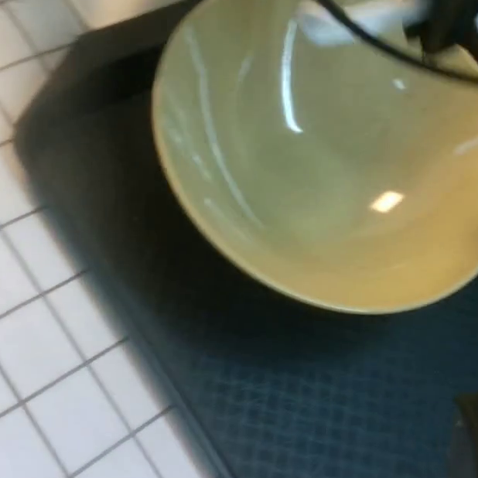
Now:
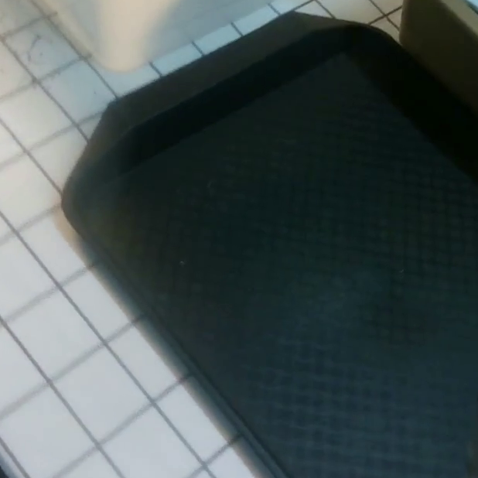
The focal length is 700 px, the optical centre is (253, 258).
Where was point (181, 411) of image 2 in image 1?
[115, 375]
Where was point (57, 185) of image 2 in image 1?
[10, 118]
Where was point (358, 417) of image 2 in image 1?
[297, 398]
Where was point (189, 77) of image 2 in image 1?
[163, 21]
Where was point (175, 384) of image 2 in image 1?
[112, 346]
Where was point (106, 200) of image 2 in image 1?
[60, 142]
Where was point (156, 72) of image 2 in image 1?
[129, 10]
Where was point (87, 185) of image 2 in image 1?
[41, 123]
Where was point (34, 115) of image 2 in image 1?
out of view
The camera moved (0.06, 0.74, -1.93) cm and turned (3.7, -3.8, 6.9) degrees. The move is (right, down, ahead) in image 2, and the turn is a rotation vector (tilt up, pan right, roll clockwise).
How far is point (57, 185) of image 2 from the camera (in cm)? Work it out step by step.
Same point in image 1: (10, 118)
Lens distortion: small
Without the rotation = (10, 118) rotated by (-3.7, 3.8, -6.9) degrees = (51, 193)
Disparity in y = 193 - 185 = 8 px, too small to triangulate
Estimated depth ≈ 46.8 cm
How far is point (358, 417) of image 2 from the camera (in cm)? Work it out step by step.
Same point in image 1: (297, 398)
Lens distortion: small
Without the rotation = (297, 398) rotated by (-3.7, 3.8, -6.9) degrees = (364, 437)
Disparity in y = 437 - 417 = 20 px
Pixels from centre = 437 - 258 = 179 px
Depth = (focal length × move down - pixels from centre × move ahead) / disparity = (700 × 0.74 - 179 × (-1.93)) / 20 = (518 - (-345.47)) / 20 = 863.47 / 20 = 43.2 cm
